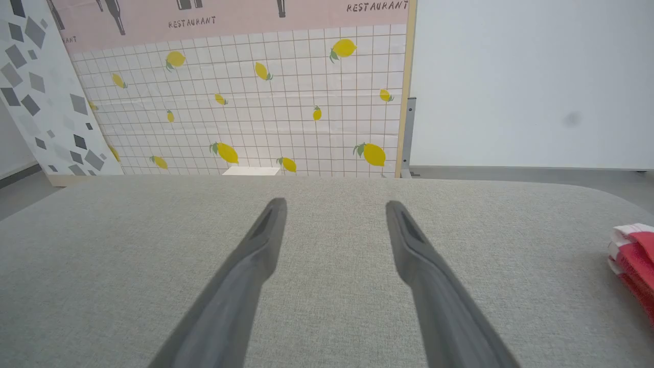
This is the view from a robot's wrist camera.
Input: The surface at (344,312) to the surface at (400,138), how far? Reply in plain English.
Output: Roughly 763 millimeters.
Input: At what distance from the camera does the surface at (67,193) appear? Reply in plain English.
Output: Looks like 479 millimeters.
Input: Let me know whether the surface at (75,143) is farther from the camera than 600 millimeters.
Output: Yep
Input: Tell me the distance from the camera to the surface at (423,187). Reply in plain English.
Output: About 399 millimeters from the camera.
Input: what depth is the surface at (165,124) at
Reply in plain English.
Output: Estimated at 1026 millimeters.
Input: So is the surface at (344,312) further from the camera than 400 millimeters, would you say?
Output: Nope
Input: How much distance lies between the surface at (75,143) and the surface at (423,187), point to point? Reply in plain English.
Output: Close to 1548 millimeters.
